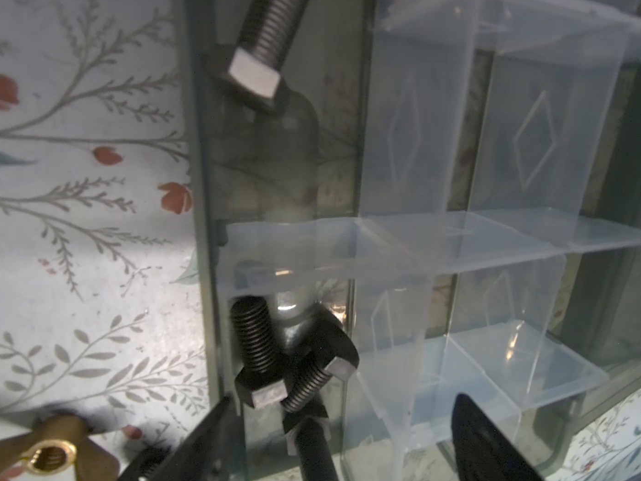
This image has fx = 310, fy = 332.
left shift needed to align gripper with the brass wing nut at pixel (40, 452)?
Yep
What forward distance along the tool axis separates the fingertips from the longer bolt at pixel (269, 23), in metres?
About 0.054 m, forward only.
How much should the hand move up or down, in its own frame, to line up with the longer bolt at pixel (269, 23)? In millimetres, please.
The gripper's vertical error to the longer bolt at pixel (269, 23), expressed in its own frame, is 100 mm up.
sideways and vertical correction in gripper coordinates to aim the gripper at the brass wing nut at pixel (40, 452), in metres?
Shift 0.120 m to the left and 0.039 m down.
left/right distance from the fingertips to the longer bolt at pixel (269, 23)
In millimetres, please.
From here, 22 mm to the left.
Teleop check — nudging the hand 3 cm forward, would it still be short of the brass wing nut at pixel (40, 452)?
Nope
